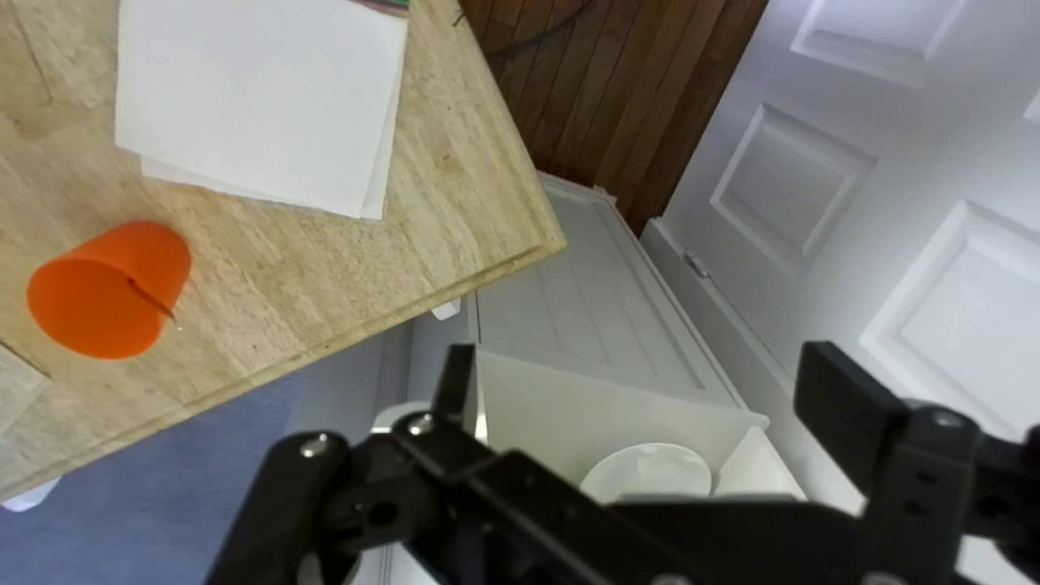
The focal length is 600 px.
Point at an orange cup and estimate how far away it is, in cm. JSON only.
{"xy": [102, 293], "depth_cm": 38.9}
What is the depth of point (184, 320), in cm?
48.2
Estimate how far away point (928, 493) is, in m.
0.088
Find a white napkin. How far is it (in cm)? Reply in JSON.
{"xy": [257, 90], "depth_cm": 39.9}
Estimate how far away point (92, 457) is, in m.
0.540
